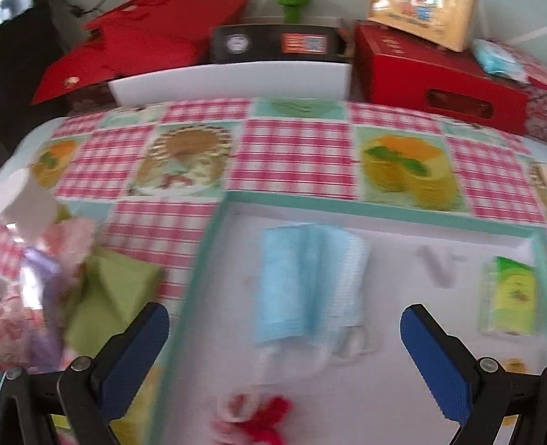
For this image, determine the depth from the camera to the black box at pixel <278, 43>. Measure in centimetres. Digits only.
33.3
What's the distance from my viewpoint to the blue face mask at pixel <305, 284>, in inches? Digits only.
7.0
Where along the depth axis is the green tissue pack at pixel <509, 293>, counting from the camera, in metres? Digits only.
0.150
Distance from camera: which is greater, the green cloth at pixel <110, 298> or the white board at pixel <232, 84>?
white board
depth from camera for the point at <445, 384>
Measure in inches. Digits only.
2.5
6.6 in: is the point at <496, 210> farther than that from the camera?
yes
